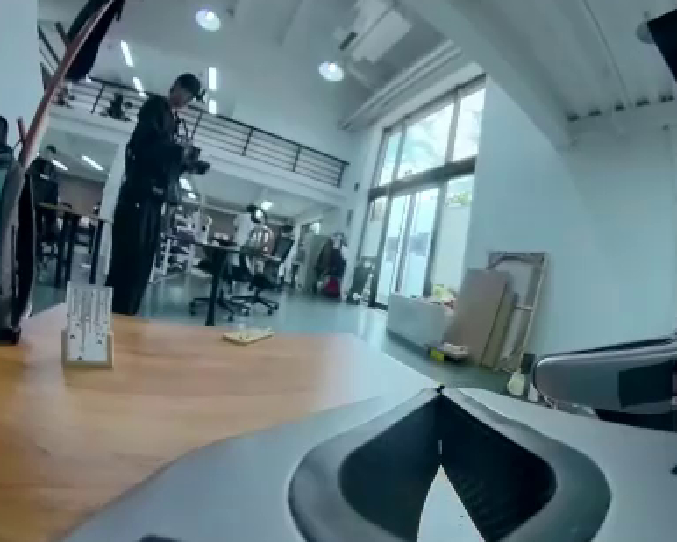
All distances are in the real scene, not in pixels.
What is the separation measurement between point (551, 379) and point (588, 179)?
9.191ft

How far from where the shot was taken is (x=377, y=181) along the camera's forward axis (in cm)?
545.1

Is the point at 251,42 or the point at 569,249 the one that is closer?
the point at 569,249

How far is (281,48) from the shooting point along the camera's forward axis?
15.910 feet

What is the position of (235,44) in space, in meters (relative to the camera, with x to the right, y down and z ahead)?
(-2.417, -4.403, 4.549)

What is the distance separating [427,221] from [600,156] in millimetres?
2733

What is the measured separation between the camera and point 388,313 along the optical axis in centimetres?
345.3

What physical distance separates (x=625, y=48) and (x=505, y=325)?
2617 millimetres

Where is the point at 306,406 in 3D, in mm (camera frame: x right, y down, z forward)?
(-68, 239, 470)

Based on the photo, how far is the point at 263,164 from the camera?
18.809 ft

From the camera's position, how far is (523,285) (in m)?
2.13

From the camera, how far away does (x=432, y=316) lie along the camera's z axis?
2.70 metres

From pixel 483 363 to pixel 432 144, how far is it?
373.8 centimetres

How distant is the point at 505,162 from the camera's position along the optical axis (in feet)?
8.37

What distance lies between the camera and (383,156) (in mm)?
5468

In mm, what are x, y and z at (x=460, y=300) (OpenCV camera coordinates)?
(1326, 351, 2721)

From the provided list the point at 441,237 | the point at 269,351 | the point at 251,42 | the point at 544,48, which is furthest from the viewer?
the point at 251,42

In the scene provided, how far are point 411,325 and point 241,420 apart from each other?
2.79 metres

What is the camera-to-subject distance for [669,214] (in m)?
0.99

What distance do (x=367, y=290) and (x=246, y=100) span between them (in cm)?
462.2

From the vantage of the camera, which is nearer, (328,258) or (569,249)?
(569,249)

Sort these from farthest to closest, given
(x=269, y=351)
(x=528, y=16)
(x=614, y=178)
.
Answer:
(x=614, y=178) → (x=528, y=16) → (x=269, y=351)

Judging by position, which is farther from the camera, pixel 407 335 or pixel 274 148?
pixel 274 148
